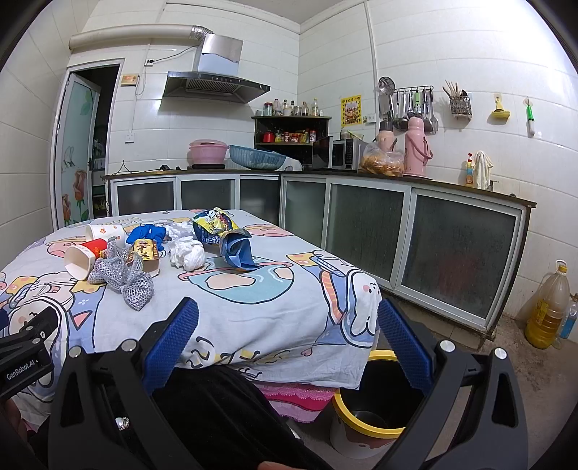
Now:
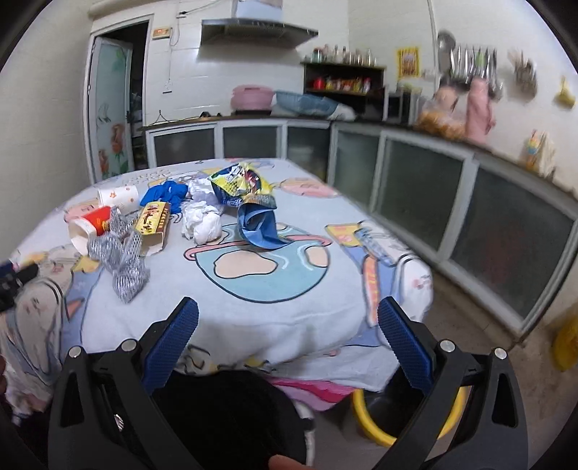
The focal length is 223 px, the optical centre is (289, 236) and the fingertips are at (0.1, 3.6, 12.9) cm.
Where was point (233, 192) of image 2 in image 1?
[212, 230]
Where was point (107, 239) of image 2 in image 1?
[113, 261]
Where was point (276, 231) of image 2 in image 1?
[252, 255]
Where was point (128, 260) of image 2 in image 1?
[137, 276]
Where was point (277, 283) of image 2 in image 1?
[258, 291]
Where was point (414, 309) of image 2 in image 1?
[369, 309]
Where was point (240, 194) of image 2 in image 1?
[217, 232]
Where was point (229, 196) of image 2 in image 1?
[208, 234]
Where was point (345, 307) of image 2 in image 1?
[312, 305]
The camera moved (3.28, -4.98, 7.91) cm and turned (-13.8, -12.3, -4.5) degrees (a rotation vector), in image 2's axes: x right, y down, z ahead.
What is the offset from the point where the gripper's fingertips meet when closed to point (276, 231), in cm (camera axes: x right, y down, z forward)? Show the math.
In image 1: (252, 255)
Lens distortion: small
Without the rotation = (252, 255) rotated by (13.8, 12.3, 4.5) degrees = (301, 200)
Disparity in y = 200 - 231 = -31 px
Pixels from centre = 200 - 236 = -36 px
Depth = (focal length × move down - pixels from centre × move ahead) / disparity = (223 × (-4.98) - (-36) × 7.91) / (-31) = (-1110.54 - (-284.76)) / (-31) = -825.78 / (-31) = 26.6 cm
Right of the camera = (x - centre x) × depth / focal length = (276 - 289) × 26.6 / 223 = -1.6 cm
Down from the camera = (y - centre y) × depth / focal length = (231 - 236) × 26.6 / 223 = -0.6 cm
Offset = (right, down, depth) - fingertips = (-1.6, -0.6, 26.6) - (0.1, 3.6, 12.9) = (-1.7, -4.2, 13.7) cm
If I closed now, would that point be between the fingertips? no
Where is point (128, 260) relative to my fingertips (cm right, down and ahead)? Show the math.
In image 1: (137, 276)
Lens distortion: large, but it mostly cancels out here
Without the rotation = (137, 276) rotated by (13.8, 12.3, 4.5) degrees = (200, 211)
Disparity in x = 200 - 128 = 72 px
Pixels from centre = 200 - 289 = -89 px
Depth = (focal length × move right - pixels from centre × move ahead) / disparity = (223 × 3.28 - (-89) × 7.91) / 72 = (731.44 - (-703.99)) / 72 = 1435.43 / 72 = 19.9 cm
Right of the camera ≈ -18.0 cm
Down from the camera ≈ 2.6 cm
Offset = (right, down, depth) - fingertips = (-18.0, 2.6, 19.9) - (0.1, 3.6, 12.9) = (-18.1, -1.0, 7.0) cm
If I closed now, would that point be between the fingertips? no
